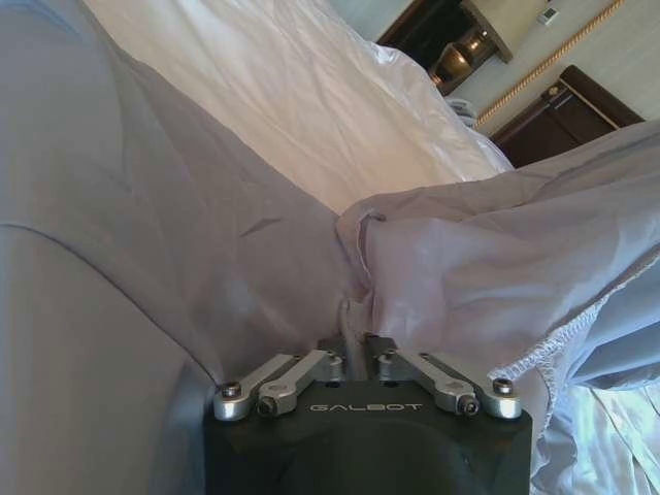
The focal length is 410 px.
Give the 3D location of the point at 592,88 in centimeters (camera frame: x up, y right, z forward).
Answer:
(79.9, 126.5, 195.3)

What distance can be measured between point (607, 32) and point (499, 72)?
1.854ft

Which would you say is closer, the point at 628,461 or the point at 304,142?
the point at 304,142

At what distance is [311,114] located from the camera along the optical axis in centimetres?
48.0

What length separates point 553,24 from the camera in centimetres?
231.8

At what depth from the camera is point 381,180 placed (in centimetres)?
53.2

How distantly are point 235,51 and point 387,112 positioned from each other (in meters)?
0.455

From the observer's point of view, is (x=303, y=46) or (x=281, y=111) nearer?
(x=281, y=111)

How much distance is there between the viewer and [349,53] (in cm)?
99.1

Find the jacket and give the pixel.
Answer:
[464, 268]

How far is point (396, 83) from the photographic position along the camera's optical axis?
4.465ft

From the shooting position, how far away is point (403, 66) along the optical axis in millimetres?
1530

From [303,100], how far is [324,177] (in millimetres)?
140

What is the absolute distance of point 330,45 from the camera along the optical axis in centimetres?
82.2

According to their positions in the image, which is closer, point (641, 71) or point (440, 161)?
point (440, 161)

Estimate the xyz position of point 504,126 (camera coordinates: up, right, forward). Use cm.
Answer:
(70.3, 96.2, 224.4)

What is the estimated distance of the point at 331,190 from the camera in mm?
392

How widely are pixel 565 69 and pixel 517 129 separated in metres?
0.360
